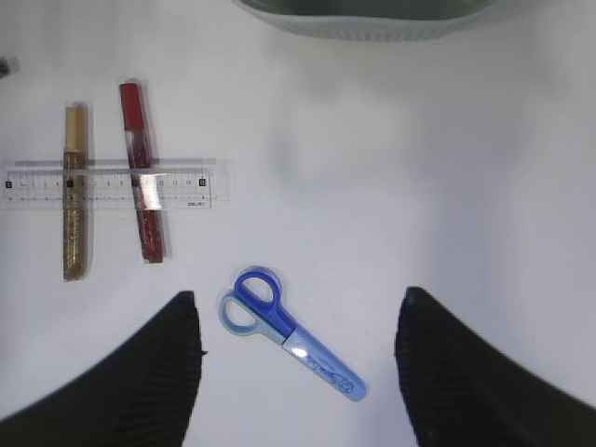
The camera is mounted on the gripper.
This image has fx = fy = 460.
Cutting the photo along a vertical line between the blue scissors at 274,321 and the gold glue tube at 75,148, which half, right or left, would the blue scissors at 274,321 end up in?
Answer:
right
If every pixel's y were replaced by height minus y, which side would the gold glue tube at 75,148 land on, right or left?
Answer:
left
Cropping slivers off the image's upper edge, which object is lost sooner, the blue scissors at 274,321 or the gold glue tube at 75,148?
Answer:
the gold glue tube
